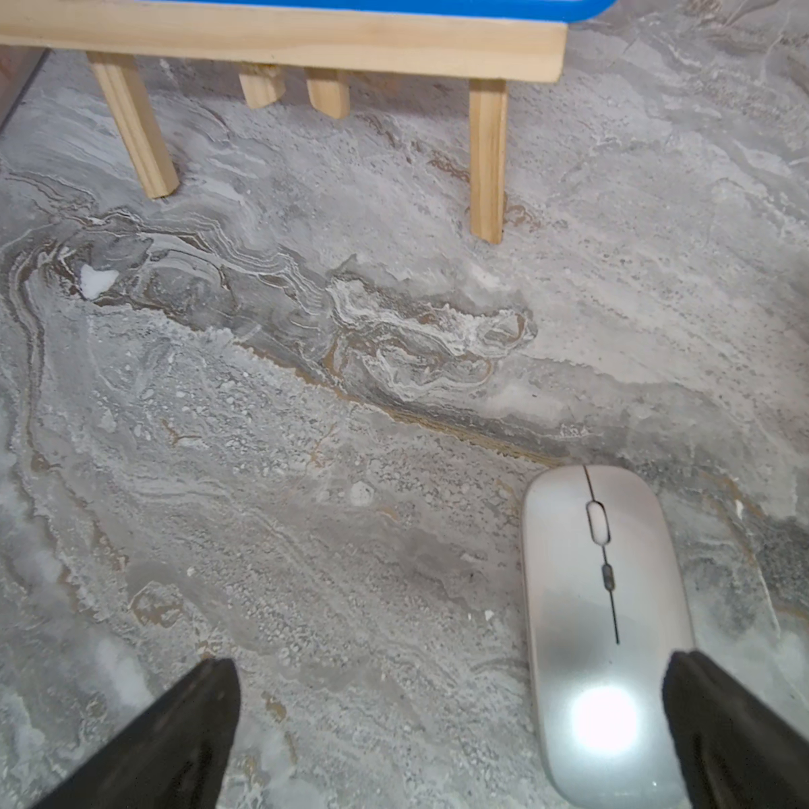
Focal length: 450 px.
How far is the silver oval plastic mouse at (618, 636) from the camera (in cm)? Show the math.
Real size ≈ 5.4 cm
Opposite edges: (529, 643), (692, 632)
Apparent size = sqrt((692 - 529)^2 + (643 - 632)^2) = 163 px
Depth = focal length * real size / apparent size = 450 * 5.4 / 163 = 14.9 cm
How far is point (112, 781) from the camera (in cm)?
6.3
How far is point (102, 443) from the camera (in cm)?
20.7
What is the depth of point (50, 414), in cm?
21.3
